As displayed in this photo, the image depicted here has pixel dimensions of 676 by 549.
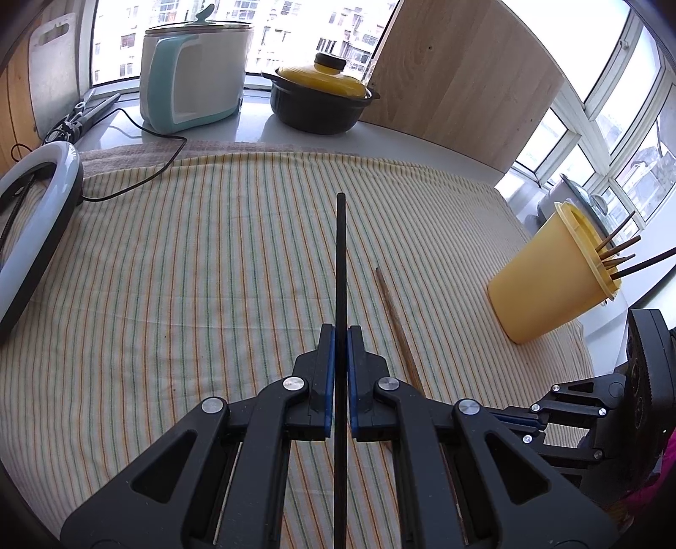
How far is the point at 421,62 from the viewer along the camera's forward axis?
370 mm

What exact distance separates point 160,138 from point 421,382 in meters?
0.398

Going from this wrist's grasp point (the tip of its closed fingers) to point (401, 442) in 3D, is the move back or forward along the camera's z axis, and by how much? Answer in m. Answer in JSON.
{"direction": "back", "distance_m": 0.076}

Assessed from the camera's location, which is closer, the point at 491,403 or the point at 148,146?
the point at 491,403

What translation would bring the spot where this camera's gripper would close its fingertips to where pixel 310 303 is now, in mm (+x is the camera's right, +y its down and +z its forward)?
(-21, -7, 64)

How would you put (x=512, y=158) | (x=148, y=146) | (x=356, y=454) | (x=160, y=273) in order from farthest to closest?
(x=512, y=158) > (x=148, y=146) > (x=160, y=273) > (x=356, y=454)

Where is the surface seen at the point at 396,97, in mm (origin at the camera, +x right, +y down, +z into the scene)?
(115, -335, 430)

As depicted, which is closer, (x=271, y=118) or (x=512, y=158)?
(x=271, y=118)

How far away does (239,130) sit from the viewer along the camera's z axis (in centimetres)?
31.0

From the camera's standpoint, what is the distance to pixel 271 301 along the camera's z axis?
18.4 cm

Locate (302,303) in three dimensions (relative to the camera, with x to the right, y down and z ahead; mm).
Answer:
(-27, 28, 192)

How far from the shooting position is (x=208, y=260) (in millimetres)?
183

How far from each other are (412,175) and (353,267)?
219 mm

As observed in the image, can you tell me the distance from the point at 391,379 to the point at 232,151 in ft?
0.968

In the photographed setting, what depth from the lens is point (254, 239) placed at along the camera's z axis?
0.689 feet

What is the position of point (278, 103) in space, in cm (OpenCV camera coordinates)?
(-9.1, -24.6, 32.9)

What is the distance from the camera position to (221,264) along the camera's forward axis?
0.186m

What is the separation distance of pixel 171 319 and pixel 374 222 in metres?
0.214

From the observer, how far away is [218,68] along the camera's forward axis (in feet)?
0.755

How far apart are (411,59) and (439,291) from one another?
0.434m

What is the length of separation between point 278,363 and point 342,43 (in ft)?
1.909

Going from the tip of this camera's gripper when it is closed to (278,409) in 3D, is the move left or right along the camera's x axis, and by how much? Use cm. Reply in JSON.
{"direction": "left", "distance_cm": 1.7}

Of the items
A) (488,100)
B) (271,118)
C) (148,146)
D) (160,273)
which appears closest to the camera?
(160,273)

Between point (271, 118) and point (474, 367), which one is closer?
point (474, 367)

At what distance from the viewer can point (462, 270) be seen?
28.2cm

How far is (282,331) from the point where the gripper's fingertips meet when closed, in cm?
5.9

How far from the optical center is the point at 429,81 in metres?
0.407
